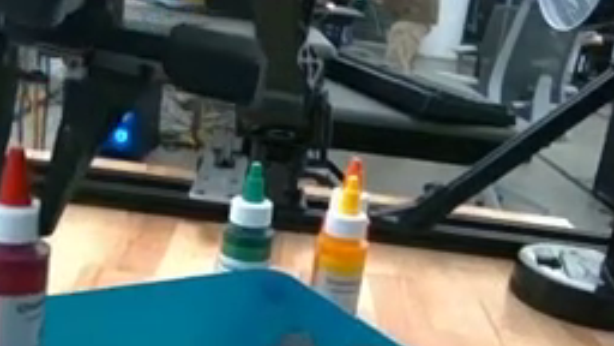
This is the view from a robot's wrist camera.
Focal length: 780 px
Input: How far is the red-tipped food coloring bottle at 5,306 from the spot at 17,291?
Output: 0.9 centimetres
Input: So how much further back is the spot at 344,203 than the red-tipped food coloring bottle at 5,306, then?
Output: 16.7 centimetres
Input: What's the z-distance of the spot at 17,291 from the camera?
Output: 34.7 centimetres
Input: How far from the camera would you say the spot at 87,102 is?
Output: 34.4 centimetres
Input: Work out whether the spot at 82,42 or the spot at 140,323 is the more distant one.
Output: The spot at 140,323
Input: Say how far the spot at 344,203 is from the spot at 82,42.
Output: 23.3 centimetres
